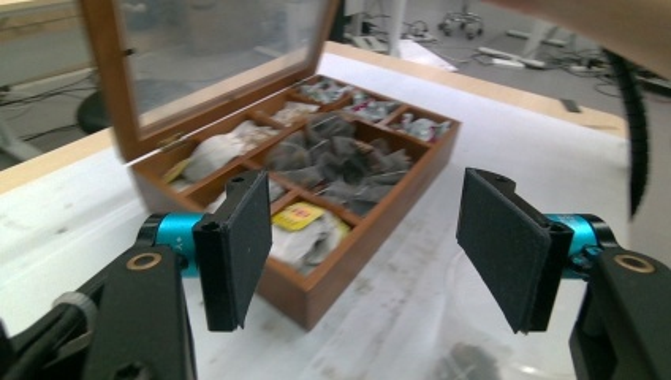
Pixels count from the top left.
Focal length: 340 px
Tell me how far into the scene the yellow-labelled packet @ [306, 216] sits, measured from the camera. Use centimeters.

24.5 centimeters or so.

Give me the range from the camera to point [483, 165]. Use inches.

15.6 inches from the camera.

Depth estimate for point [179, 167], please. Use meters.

0.296 meters or so.

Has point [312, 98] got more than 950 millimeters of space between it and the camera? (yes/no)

no

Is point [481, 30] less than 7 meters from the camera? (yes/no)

yes

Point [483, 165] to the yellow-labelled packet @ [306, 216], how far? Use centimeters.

That's roughly 25.0 centimeters.

